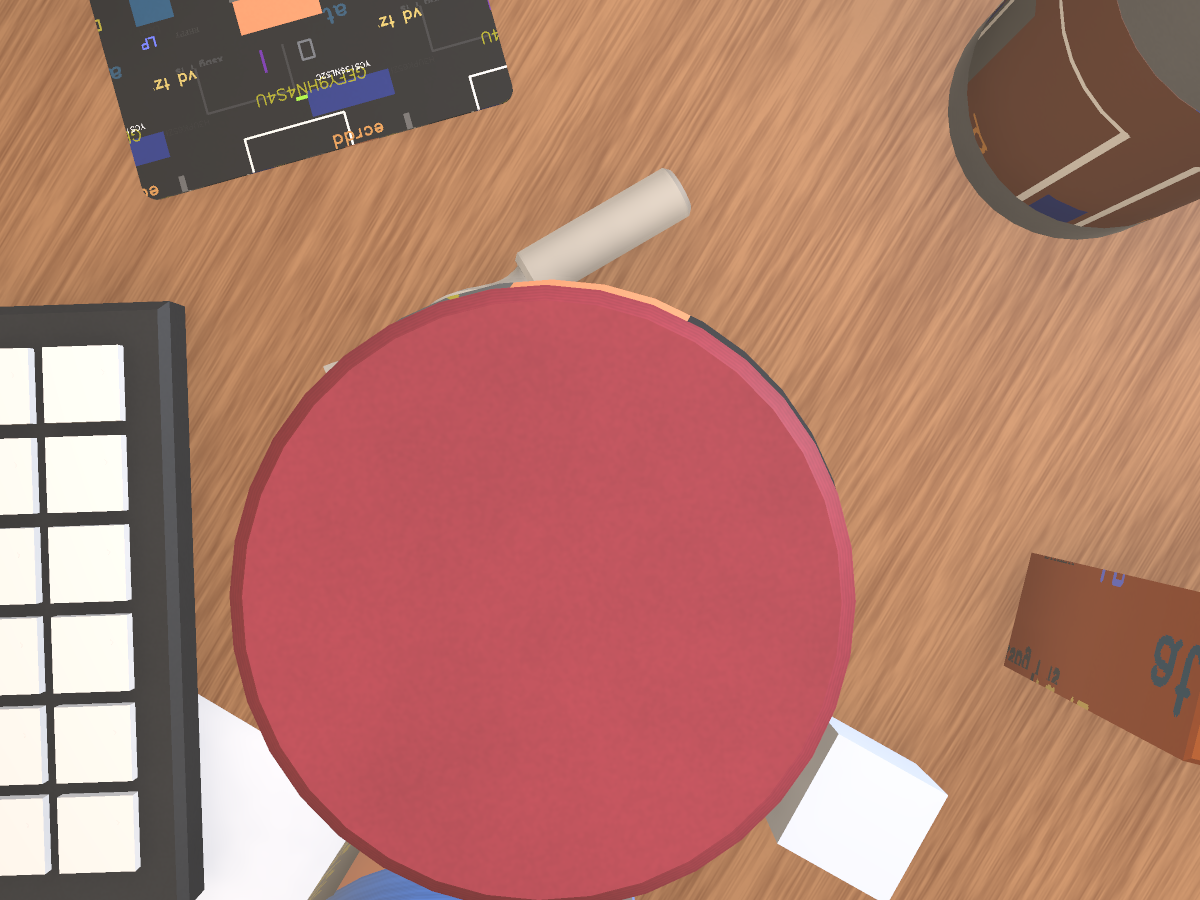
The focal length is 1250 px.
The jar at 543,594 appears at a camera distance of 139 millimeters.
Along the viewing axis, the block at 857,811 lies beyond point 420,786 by 115 millimeters.
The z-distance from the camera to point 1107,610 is 233 millimeters.
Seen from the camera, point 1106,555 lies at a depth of 280 millimeters.
